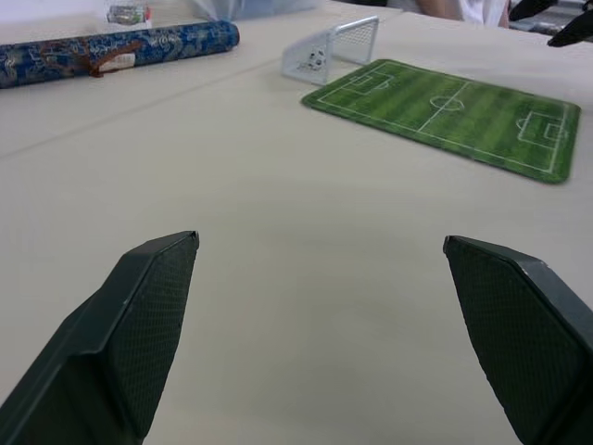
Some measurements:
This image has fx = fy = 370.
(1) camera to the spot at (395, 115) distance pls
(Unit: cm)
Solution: Roughly 33.9cm
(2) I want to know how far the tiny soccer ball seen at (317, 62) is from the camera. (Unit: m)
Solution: Roughly 0.392m
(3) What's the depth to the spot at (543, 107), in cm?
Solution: Roughly 37.1cm
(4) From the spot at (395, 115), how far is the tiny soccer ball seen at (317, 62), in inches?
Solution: Roughly 4.5in
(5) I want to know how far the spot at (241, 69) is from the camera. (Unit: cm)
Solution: Roughly 42.6cm
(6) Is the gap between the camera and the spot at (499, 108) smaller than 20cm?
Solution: Nope
